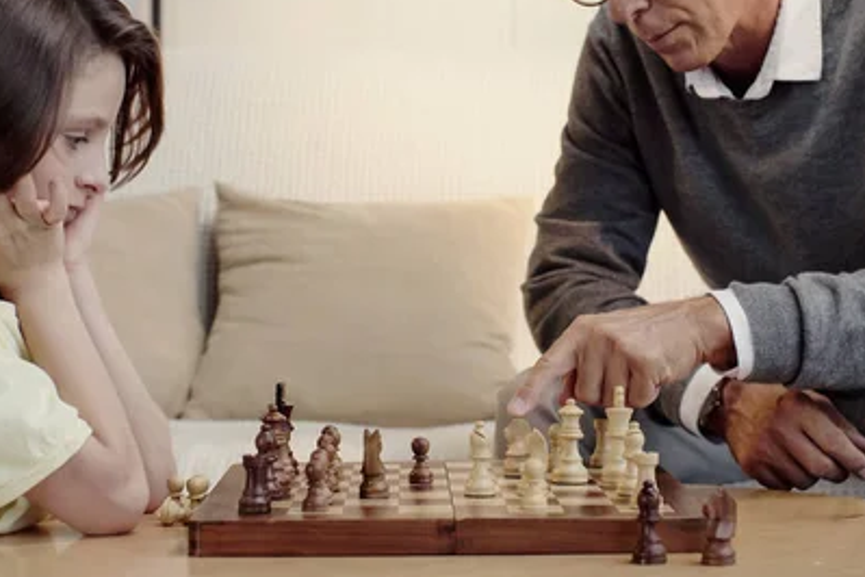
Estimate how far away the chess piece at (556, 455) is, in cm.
152.3
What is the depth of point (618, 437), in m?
1.534
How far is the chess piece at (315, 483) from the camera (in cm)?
135.2
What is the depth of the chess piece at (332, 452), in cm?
150.0
